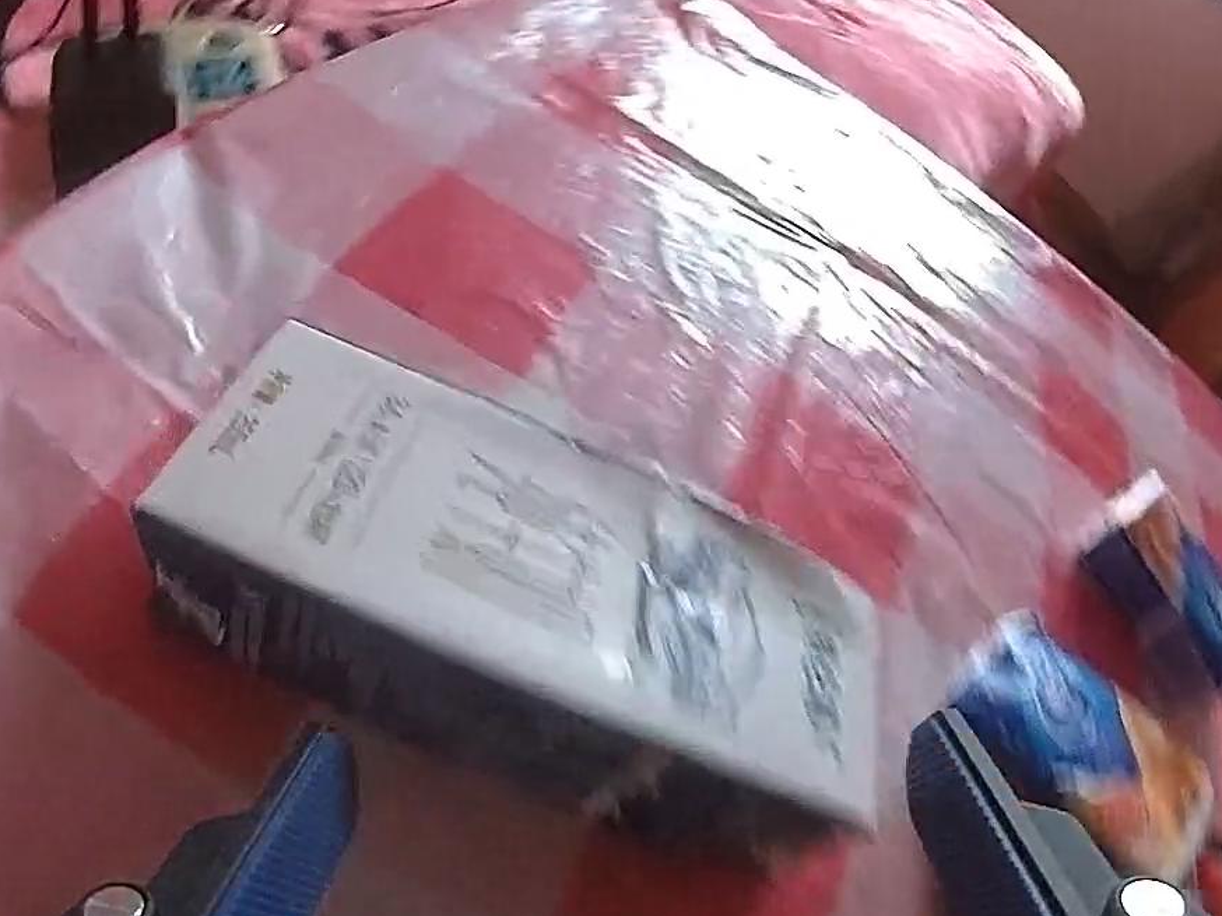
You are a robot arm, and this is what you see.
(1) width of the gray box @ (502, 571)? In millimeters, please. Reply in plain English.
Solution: A gripper closing on the gray box @ (502, 571) needs an opening of about 60mm.
